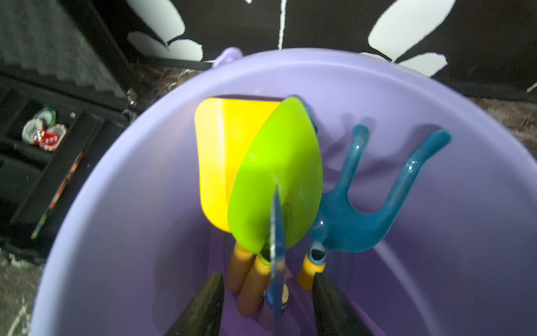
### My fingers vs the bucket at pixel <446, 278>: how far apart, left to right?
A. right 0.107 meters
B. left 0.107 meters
A

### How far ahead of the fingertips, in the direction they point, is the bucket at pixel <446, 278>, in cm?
1.2 centimeters

